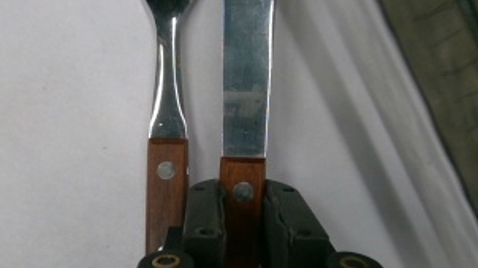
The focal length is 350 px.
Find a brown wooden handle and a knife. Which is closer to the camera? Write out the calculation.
Brown wooden handle: at (166, 149), depth ≈ 10.9 cm
Knife: at (249, 102), depth ≈ 8.8 cm
Comparison: 8.8 < 10.9
Closer to the camera: knife
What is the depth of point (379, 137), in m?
0.117
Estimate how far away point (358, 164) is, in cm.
11.7
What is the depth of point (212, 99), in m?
0.117
